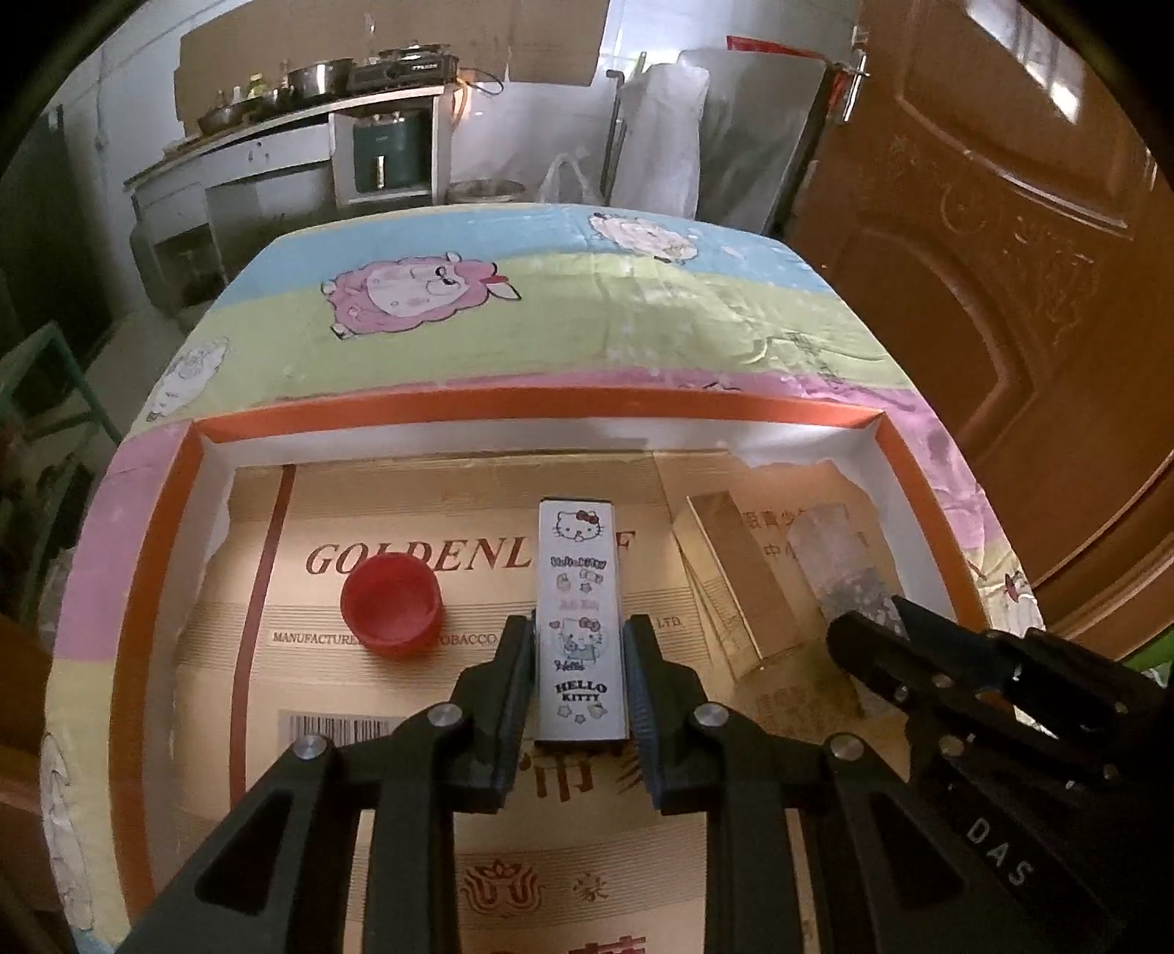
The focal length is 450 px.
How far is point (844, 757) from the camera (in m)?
0.061
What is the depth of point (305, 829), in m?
0.045
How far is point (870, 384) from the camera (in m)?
0.250
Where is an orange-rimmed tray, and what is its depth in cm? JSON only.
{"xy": [513, 430], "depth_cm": 15.9}
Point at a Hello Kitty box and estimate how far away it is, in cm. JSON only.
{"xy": [579, 587], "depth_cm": 12.7}
